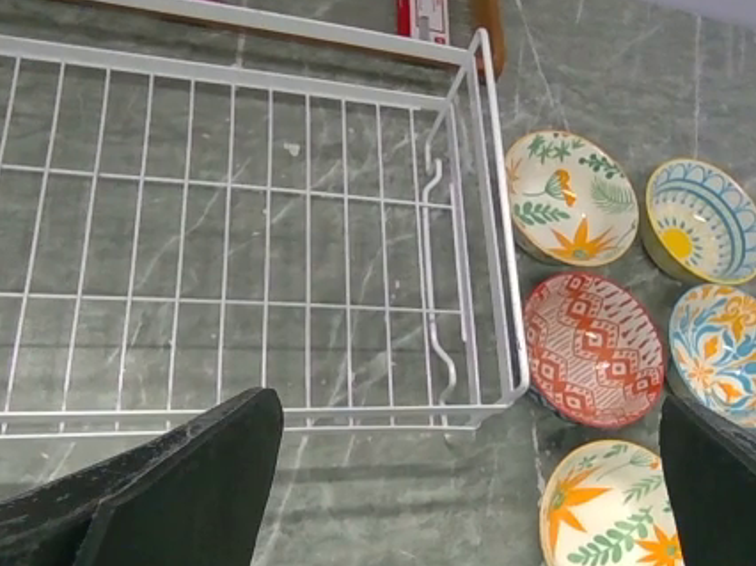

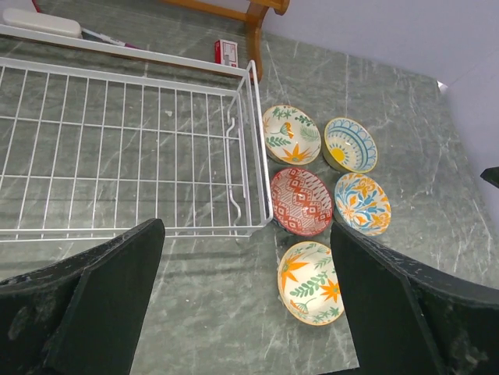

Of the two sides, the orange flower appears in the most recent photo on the right.
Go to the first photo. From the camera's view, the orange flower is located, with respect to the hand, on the right.
